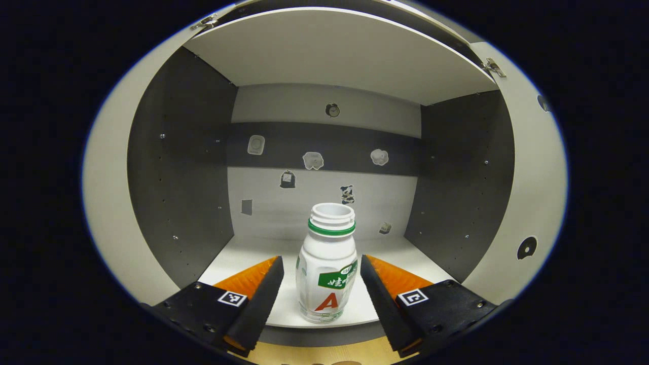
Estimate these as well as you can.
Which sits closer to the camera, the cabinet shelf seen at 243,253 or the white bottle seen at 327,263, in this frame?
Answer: From the camera's viewpoint, the closer of the cabinet shelf seen at 243,253 and the white bottle seen at 327,263 is the white bottle.
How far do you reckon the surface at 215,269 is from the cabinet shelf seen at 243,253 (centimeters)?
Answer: Taking depth into account, the surface at 215,269 and the cabinet shelf seen at 243,253 are 9 cm apart.
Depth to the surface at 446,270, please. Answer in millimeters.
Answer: The z-distance from the camera to the surface at 446,270 is 227 mm.
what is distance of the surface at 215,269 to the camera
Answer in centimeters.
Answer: The surface at 215,269 is at a depth of 23 cm.
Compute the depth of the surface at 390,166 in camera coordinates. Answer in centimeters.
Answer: The surface at 390,166 has a depth from the camera of 38 cm.
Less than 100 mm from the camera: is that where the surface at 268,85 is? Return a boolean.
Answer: False
